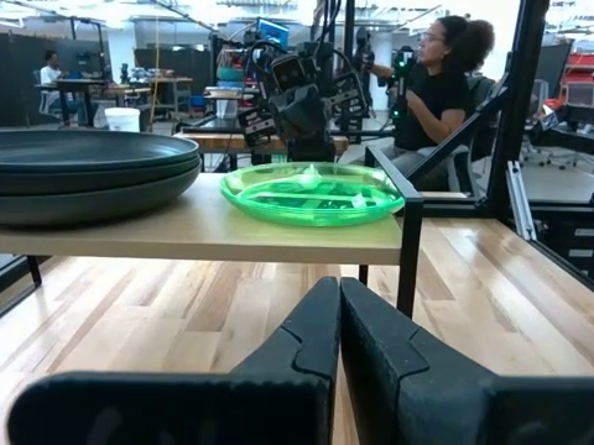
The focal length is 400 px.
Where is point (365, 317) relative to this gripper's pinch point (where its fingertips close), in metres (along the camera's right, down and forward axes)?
(0.001, -0.002, -0.031)

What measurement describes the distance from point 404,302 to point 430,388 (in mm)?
216

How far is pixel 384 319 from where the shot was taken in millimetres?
77

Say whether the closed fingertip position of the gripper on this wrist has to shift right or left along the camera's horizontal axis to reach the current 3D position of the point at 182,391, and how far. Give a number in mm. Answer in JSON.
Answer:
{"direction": "left", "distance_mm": 22}

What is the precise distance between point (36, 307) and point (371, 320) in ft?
1.624

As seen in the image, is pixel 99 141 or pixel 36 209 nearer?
pixel 36 209

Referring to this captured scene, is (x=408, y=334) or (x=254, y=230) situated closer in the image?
(x=408, y=334)

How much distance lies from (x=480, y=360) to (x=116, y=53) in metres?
4.705

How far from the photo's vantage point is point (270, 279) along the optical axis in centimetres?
52.3

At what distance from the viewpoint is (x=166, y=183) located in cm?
28.9

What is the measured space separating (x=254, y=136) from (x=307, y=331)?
567mm

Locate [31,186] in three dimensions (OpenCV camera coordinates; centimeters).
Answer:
(-15.7, -2.2, 23.9)

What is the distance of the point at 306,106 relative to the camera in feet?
1.810

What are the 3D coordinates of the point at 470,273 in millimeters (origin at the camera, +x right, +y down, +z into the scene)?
(239, 71, 543)

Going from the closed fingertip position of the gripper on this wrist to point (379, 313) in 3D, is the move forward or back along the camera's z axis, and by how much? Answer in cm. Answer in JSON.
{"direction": "back", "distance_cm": 2.9}

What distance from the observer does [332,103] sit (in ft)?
1.924

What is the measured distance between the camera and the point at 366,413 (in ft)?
0.245

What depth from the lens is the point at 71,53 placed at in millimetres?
4035

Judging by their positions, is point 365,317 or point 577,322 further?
point 577,322

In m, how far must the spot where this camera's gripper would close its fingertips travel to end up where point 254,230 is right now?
0.172

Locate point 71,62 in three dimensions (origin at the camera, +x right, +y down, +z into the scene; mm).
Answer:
(-2262, -1606, 4045)

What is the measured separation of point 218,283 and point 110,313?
0.128 m

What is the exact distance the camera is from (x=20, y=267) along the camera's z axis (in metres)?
0.516

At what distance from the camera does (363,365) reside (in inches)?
3.01

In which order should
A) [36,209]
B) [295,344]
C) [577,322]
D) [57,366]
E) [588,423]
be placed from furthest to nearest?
[577,322] > [57,366] > [36,209] > [295,344] > [588,423]

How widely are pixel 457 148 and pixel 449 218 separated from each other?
0.438 ft

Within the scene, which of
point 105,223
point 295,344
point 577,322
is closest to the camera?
point 295,344
